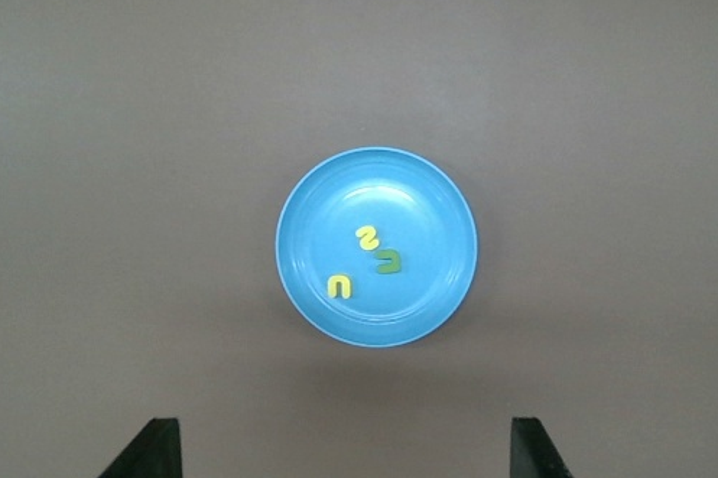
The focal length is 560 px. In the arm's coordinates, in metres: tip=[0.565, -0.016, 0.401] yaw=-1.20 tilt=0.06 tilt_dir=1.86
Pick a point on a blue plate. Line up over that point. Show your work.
Blue plate: pixel (376, 237)
Where the gripper would land: (398, 247)
Error right in the image ≈ -0.022 m
Error up in the image ≈ 0.010 m
Image right, in the arm's axes = (cos(yaw), sin(yaw)) = (cos(-1.20), sin(-1.20)) = (0.362, -0.932)
Image up, in the arm's axes = (-sin(yaw), cos(yaw)) = (0.932, 0.362)
Move = error right * image right + error up * image up = -0.022 * (0.362, -0.932) + 0.010 * (0.932, 0.362) = (0.001, 0.024) m
New position = tip + move = (0.565, -0.016) + (0.001, 0.024) = (0.566, 0.008) m
Length of the move = sqrt(0.001^2 + 0.024^2) = 0.024 m
Lined up already (within 0.02 m)? 0.024 >= 0.02, so no
